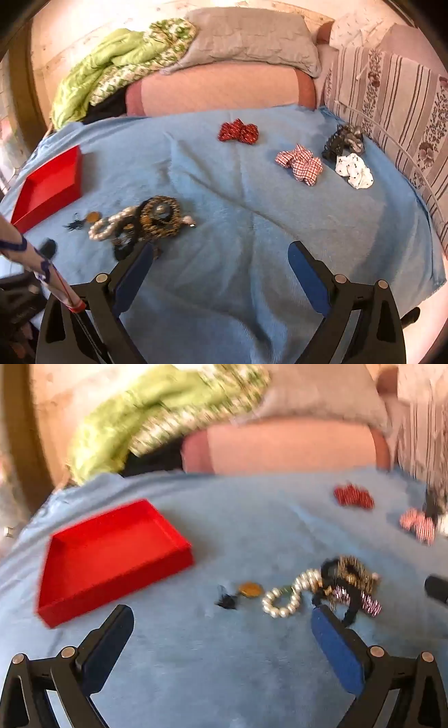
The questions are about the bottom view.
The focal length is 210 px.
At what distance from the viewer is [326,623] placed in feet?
0.284

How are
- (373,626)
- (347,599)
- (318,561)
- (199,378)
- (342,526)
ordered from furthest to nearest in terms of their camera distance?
(199,378) > (342,526) > (318,561) > (347,599) > (373,626)

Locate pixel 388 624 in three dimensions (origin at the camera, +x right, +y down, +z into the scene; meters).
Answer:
(0.180, 0.085, 0.165)

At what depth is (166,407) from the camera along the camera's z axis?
0.625 metres

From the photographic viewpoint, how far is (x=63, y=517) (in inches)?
18.48

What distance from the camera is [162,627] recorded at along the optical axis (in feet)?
0.674

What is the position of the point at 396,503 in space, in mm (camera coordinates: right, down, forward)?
(438, -106, 387)

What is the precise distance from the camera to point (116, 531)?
1.268 ft

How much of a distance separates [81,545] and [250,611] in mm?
351

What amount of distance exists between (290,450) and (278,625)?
0.605 metres

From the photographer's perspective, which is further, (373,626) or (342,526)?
(342,526)

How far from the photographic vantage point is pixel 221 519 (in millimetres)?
397

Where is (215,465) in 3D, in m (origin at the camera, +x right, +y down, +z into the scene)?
(-0.028, -0.268, 0.658)

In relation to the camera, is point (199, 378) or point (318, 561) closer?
point (318, 561)

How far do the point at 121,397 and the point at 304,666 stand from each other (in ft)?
3.203

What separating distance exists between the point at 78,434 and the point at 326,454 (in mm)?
975

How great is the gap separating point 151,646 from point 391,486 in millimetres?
715

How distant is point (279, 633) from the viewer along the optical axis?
186mm

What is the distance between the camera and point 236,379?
21.09 inches

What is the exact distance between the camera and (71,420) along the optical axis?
0.767m

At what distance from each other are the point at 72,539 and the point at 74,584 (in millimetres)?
154

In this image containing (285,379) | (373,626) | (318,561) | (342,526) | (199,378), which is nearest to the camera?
(373,626)

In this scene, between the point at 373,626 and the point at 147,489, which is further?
the point at 147,489
